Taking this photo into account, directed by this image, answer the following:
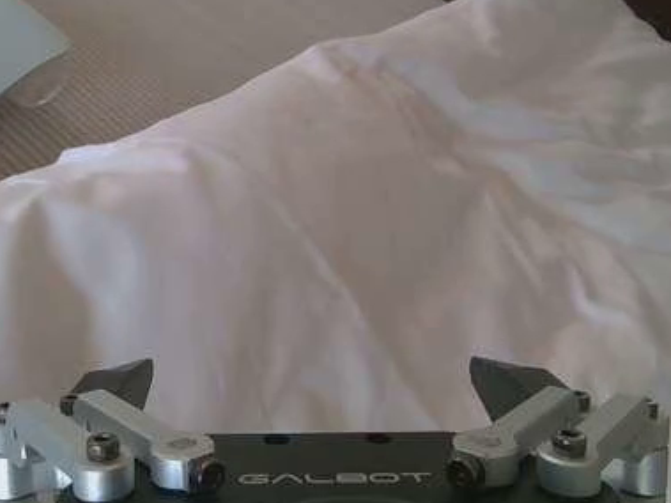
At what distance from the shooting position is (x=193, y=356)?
25.3 cm

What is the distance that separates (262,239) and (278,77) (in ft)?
0.617

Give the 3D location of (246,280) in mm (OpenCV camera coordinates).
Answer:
(-36, 12, 284)

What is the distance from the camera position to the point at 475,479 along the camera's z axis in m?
0.119

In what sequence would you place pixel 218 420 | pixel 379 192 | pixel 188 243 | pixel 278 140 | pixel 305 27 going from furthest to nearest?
pixel 305 27 > pixel 379 192 > pixel 278 140 > pixel 188 243 > pixel 218 420

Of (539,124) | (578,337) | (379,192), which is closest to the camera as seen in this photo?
(379,192)

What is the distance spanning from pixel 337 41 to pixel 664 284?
31.9 centimetres

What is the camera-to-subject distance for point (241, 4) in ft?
3.194

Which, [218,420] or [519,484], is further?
[218,420]

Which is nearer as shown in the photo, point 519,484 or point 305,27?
point 519,484

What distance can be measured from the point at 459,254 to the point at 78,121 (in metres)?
0.373

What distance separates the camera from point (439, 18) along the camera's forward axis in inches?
29.25

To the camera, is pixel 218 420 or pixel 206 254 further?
pixel 206 254

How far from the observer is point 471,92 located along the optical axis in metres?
0.632

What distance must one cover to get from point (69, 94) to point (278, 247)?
0.417 meters

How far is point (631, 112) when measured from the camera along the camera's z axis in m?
0.879

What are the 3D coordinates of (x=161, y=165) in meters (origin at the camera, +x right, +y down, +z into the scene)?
(-0.075, -0.037, 0.297)

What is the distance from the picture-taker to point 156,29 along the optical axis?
0.797 meters

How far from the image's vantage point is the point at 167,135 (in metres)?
0.330

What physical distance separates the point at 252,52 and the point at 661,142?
50.6 centimetres

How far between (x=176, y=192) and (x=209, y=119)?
0.259 feet

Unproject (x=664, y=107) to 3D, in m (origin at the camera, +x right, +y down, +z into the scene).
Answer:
(0.440, -0.195, 0.965)

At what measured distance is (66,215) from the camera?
24.9 centimetres
